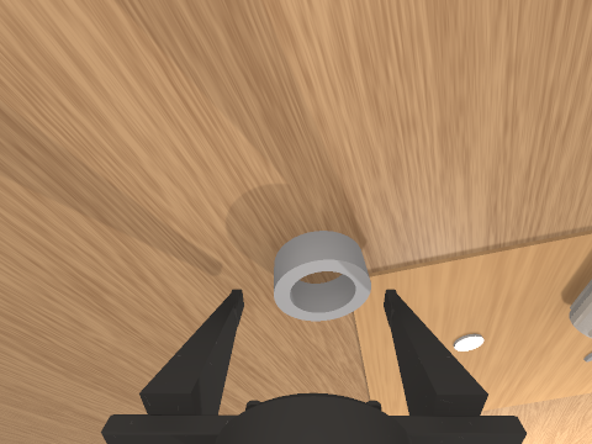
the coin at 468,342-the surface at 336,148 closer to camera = surface at 336,148
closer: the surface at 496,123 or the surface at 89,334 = surface at 496,123
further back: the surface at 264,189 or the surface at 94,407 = surface at 94,407
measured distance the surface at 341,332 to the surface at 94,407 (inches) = 8.5
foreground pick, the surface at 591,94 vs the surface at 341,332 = surface at 591,94
